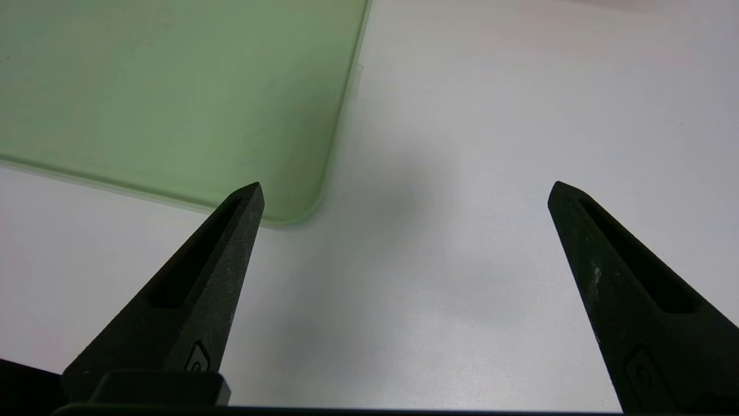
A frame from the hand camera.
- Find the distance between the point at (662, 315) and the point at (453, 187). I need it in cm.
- They're about 21.9 cm apart.
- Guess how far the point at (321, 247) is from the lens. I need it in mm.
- About 280 mm from the camera.
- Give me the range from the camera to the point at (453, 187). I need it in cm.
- The camera is 28.2 cm from the point at (453, 187).
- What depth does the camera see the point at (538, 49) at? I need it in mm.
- About 296 mm.
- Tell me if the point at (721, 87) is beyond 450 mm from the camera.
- nope
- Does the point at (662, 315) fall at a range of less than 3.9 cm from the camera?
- nope
